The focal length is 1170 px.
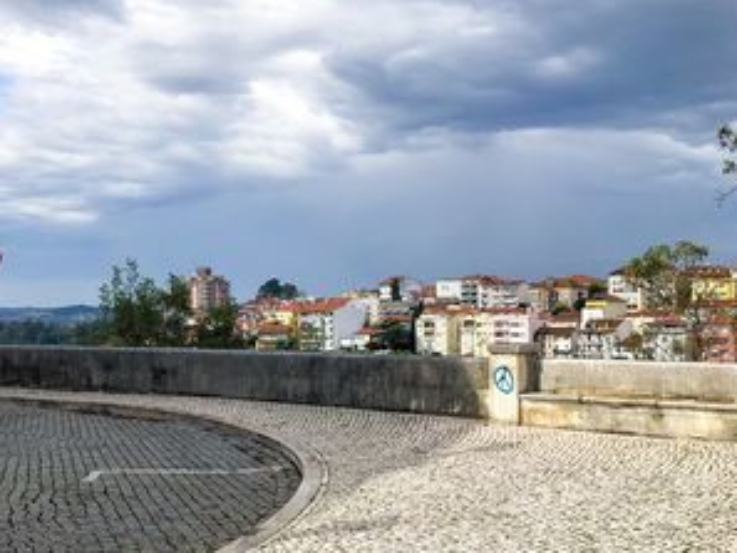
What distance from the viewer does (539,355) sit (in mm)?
15019

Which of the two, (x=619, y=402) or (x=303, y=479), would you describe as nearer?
(x=303, y=479)

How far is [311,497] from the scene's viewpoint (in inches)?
397

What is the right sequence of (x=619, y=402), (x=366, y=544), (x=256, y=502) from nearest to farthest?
(x=366, y=544), (x=256, y=502), (x=619, y=402)

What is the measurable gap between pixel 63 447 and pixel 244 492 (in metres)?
4.01

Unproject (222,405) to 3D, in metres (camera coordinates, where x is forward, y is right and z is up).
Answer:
(18.25, -2.26, -2.00)

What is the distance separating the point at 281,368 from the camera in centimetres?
1838

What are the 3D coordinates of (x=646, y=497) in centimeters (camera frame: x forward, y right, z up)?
(947, 227, -181)

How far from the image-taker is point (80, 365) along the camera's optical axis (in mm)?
22113

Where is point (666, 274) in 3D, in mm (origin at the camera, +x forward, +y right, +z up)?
(25487, 6548, 54)

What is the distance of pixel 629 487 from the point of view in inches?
392

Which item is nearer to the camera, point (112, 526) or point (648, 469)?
point (112, 526)

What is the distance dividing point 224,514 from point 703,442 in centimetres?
555

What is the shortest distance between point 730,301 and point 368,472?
15.8 metres

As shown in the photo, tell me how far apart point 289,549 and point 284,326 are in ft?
139

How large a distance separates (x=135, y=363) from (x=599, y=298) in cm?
3652

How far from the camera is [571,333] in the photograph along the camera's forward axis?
139 feet

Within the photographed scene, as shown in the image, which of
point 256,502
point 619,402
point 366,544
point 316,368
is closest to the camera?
point 366,544

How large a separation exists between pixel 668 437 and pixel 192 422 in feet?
23.1

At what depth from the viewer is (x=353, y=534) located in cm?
843

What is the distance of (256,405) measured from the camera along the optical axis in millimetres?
18127

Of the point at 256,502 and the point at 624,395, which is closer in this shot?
the point at 256,502

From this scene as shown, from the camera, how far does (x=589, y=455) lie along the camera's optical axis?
11.9 meters
